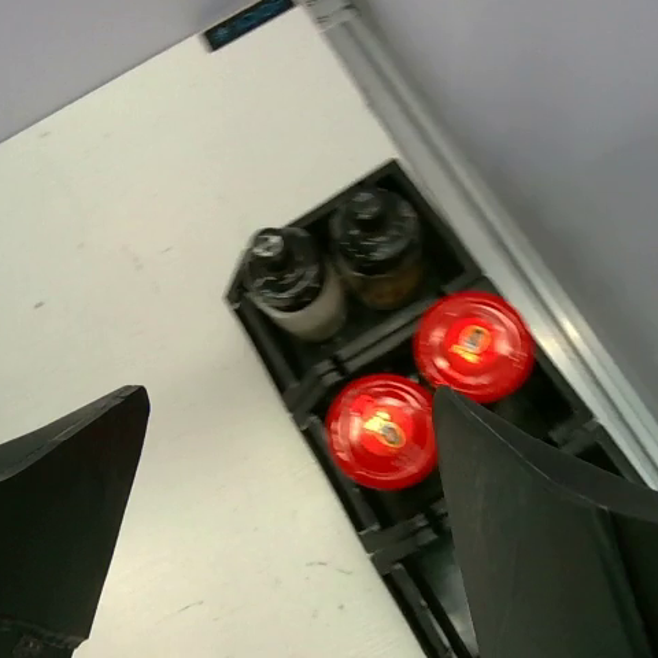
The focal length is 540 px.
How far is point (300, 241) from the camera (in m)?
0.368
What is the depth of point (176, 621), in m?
0.436
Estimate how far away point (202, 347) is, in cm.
49.4
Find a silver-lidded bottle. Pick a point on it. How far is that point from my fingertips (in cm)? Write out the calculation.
Where the fingertips would meet: at (288, 397), depth ≈ 14.9 cm
Silver-lidded bottle: at (291, 281), depth ≈ 36.5 cm
Ahead = object depth − fingertip depth = 36.5 − 14.9 = 21.6 cm
Right of the fingertips ≈ -0.7 cm
Down from the fingertips ≈ -5.4 cm
Straight-line distance = √(ahead² + right² + down²) = √(21.6² + (-0.7)² + (-5.4)²) = 22.3 cm
